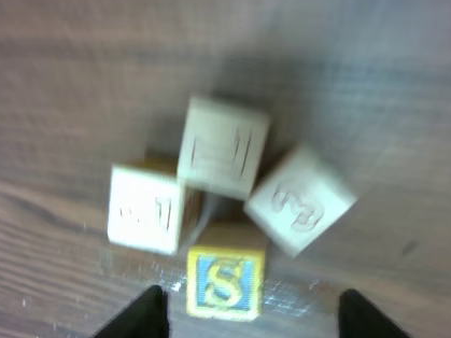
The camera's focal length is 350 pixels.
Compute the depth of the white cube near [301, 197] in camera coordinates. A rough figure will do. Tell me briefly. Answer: Roughly 13 centimeters.
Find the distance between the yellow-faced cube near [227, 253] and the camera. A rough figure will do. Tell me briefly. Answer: Roughly 14 centimeters.
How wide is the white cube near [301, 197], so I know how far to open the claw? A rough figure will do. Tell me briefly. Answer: Looks like 3 centimeters.
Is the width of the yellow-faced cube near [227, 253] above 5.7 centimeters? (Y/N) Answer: N
